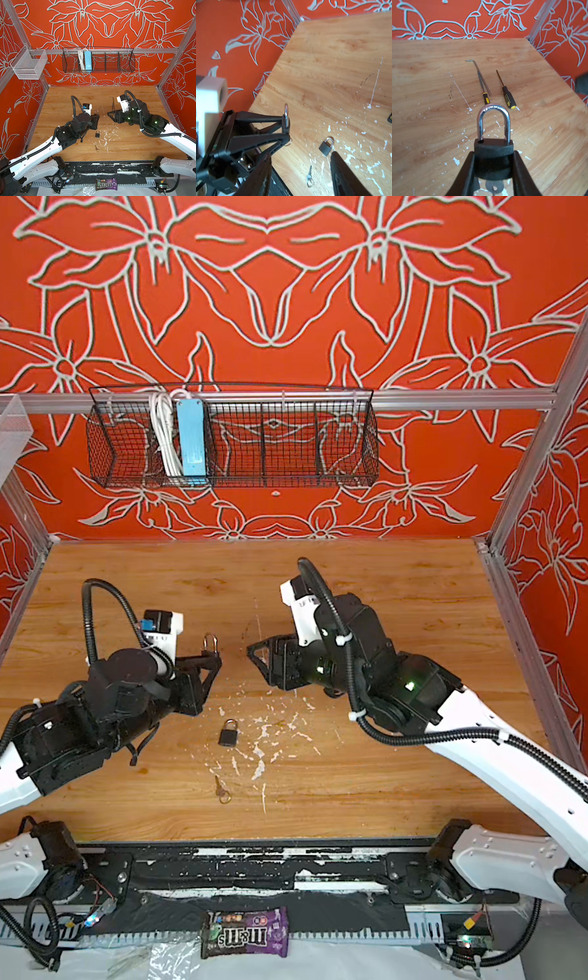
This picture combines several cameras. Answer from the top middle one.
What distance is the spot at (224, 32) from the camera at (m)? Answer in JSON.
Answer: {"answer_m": 0.540}
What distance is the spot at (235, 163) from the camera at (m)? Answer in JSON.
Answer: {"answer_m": 0.153}
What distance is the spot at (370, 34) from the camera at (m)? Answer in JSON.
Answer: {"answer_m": 0.400}
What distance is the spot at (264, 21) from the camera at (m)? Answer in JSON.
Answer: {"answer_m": 0.634}
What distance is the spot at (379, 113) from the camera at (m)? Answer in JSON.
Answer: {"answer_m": 0.300}
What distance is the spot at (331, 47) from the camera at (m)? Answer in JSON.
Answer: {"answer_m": 0.490}
